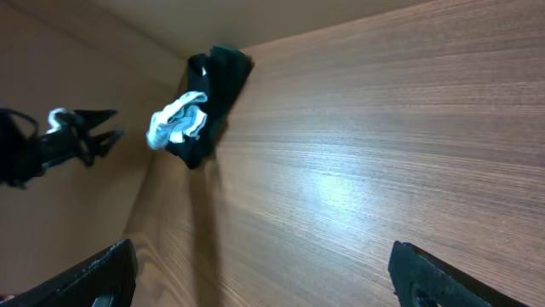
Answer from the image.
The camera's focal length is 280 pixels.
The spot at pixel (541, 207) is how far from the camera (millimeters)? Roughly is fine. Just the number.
254
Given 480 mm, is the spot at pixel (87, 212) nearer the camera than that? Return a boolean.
False
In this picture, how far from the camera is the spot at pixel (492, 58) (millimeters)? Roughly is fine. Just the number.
320
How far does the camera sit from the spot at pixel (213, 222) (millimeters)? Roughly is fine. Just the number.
572
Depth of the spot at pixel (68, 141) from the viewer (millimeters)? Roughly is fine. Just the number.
499
